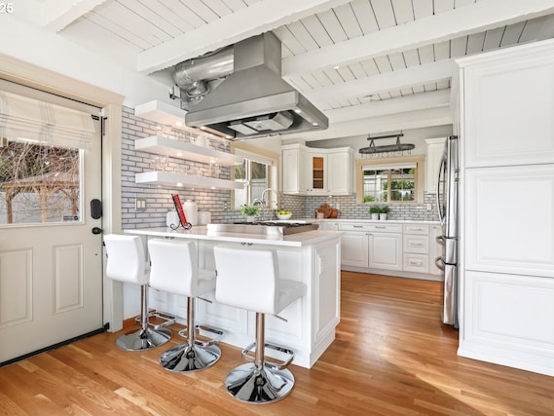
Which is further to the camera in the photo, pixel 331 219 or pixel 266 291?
pixel 331 219

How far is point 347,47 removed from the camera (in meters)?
2.71

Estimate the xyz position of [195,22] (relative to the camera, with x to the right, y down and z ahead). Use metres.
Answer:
(-0.68, -1.53, 2.42)

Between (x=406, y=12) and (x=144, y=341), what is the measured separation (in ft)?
11.3

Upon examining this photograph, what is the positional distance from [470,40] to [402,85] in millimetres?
767

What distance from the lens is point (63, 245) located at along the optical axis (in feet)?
8.19

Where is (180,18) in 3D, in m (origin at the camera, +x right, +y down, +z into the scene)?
(-0.78, -1.54, 2.38)

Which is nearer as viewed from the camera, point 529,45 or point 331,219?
point 529,45

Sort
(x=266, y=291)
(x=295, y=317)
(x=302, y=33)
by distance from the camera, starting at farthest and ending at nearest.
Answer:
(x=302, y=33) > (x=295, y=317) > (x=266, y=291)

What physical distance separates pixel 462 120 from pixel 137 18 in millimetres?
2743

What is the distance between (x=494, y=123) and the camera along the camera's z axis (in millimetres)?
2171

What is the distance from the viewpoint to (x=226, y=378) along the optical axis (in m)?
1.98

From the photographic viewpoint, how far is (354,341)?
2.54 metres

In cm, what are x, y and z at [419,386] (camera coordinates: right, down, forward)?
(93, 117, 189)

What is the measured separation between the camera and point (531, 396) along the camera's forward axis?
179 centimetres

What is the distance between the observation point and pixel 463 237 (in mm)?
2307

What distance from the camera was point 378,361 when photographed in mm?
2202

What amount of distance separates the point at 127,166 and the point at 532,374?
148 inches

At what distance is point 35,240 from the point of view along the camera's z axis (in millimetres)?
2327

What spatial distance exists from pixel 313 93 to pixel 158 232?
2718 mm

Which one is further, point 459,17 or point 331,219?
point 331,219

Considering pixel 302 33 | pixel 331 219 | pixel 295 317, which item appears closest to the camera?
pixel 295 317

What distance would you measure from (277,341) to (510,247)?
74.5 inches
